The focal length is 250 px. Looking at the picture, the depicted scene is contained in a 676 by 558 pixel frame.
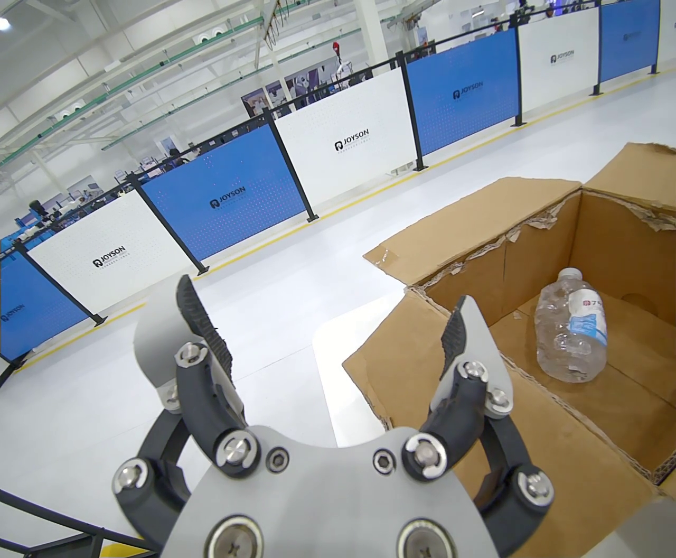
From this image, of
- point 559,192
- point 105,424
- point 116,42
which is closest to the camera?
point 559,192

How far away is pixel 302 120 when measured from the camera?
2426 millimetres

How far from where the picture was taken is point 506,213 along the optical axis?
0.367 meters

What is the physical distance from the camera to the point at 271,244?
2735 mm

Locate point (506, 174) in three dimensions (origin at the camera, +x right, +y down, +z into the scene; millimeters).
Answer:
(1559, -963, 2144)

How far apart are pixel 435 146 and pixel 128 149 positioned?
9008mm

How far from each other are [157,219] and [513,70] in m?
4.246

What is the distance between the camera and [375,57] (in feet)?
8.293

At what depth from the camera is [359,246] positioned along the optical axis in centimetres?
207.4

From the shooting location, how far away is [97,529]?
0.663 m

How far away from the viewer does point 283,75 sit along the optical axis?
7.746 m

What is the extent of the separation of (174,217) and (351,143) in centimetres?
200.9

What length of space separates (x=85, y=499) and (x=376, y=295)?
1.971 metres

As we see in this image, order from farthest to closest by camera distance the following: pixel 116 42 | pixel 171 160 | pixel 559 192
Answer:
pixel 116 42 > pixel 171 160 > pixel 559 192

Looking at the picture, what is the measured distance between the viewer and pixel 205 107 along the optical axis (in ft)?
24.834

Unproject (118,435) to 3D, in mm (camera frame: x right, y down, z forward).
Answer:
(-1285, 922, 1451)

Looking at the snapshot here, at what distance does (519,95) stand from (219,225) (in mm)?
3769

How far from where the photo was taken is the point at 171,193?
2479mm

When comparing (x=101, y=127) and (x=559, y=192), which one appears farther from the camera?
(x=101, y=127)

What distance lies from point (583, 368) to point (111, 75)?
10230 millimetres

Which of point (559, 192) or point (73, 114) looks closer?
point (559, 192)

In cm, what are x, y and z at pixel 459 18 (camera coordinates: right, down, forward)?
(433.4, -881.5, 760.0)
